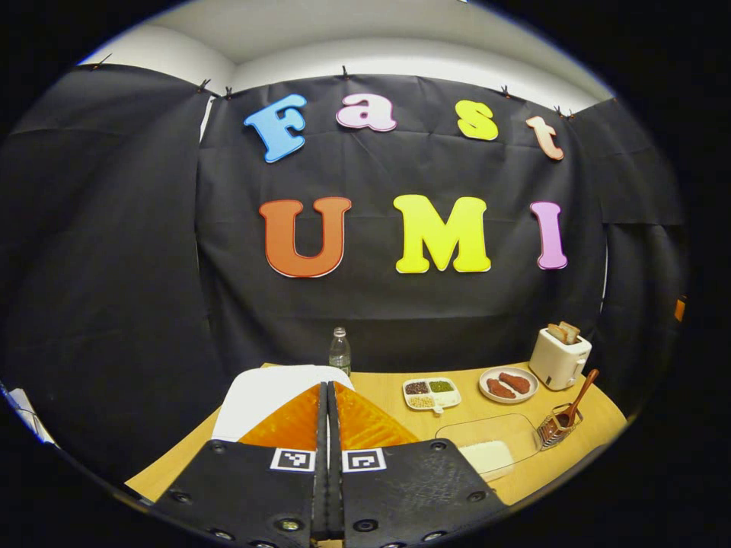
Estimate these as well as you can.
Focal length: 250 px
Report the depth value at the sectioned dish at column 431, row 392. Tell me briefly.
Approximately 56.8 cm.
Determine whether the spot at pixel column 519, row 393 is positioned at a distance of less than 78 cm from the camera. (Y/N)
Y
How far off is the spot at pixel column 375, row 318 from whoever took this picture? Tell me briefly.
Somewhere near 78.3 cm.
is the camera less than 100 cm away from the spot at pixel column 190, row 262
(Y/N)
Y
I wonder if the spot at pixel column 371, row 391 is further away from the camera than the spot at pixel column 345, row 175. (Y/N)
N
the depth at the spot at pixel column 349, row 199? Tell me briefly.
About 76.1 cm.
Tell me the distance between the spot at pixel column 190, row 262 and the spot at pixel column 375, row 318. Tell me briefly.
Straight line: 67.0 cm.
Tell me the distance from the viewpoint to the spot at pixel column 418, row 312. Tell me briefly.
Somewhere near 78.5 cm.
